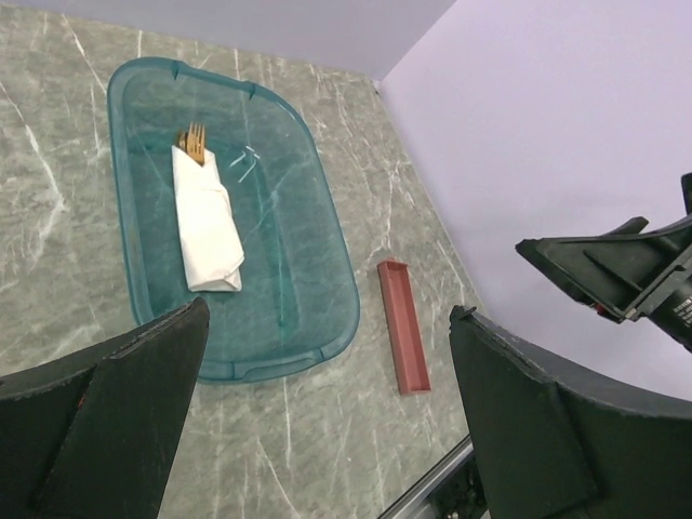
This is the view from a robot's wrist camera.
Measured left/right from the fingertips, the napkin seen at 210,242 sits 14.9 centimetres to the left.
For the fingertips to be even with the napkin seen at 210,242, the arm must advance 23.8 centimetres.
